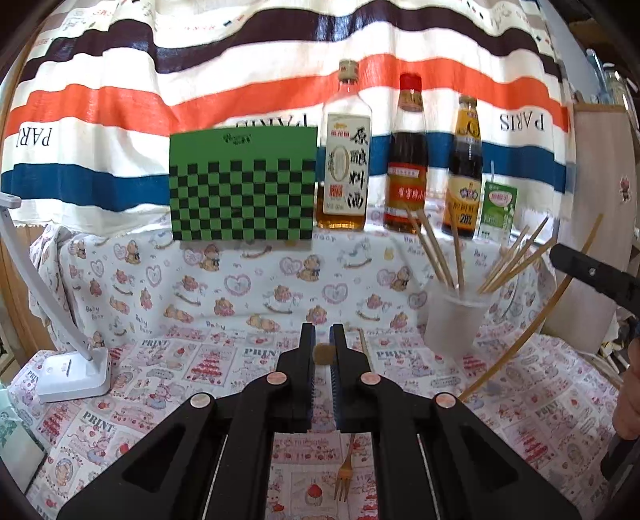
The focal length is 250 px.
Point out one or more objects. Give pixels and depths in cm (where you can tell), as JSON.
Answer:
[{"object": "clear plastic cup", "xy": [454, 316]}, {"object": "small wooden fork", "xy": [344, 476], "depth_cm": 14.4}, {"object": "green checkered box", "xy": [244, 184], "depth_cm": 25.0}, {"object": "green drink carton", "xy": [498, 208], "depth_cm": 34.4}]

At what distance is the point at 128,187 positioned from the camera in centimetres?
27.0

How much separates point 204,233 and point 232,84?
0.218 metres

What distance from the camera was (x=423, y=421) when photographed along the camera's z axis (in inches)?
2.43

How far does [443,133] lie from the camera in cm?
31.7

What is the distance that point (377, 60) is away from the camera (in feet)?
0.880

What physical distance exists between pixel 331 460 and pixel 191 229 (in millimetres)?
283

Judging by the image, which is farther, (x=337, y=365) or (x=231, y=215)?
(x=231, y=215)

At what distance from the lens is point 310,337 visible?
0.356 feet

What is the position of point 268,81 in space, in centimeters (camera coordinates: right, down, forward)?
(-7.4, -27.7, 28.4)

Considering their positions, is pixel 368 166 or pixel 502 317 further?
pixel 502 317

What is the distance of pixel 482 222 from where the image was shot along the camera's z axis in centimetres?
37.2

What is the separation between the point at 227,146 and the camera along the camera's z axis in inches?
9.08

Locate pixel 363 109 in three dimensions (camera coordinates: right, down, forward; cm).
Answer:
(6.1, -21.3, 28.0)

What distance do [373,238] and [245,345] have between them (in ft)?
0.734

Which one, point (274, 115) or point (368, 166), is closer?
point (368, 166)

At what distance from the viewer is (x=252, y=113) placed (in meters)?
0.329

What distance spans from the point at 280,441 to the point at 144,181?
0.373 metres
